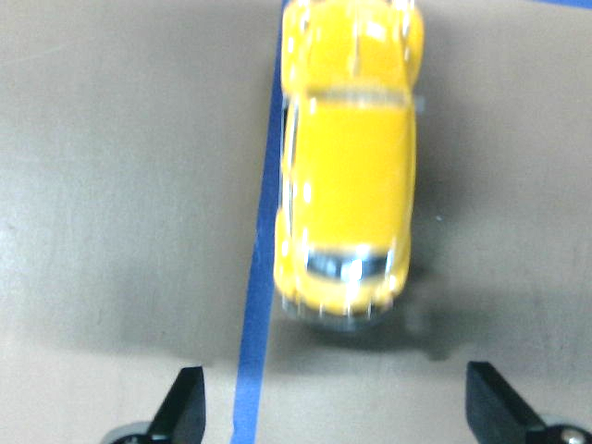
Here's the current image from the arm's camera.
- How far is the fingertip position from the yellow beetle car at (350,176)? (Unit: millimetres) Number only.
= 78
